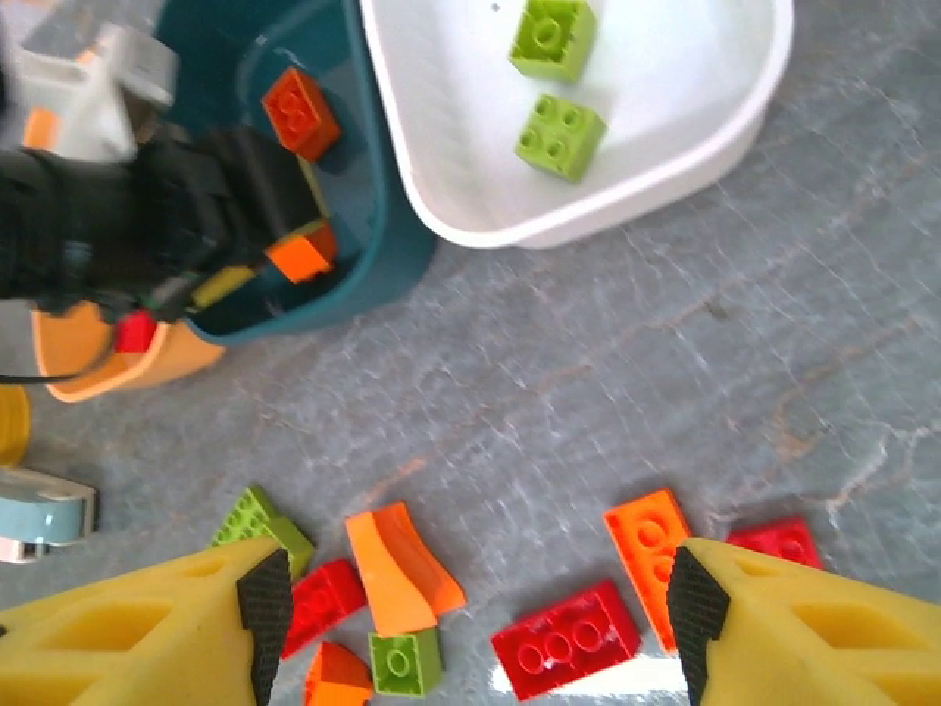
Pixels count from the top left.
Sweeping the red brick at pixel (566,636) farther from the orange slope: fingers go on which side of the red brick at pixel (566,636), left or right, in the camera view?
Left.

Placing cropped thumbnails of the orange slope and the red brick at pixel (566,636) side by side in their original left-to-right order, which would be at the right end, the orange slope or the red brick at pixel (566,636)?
The red brick.

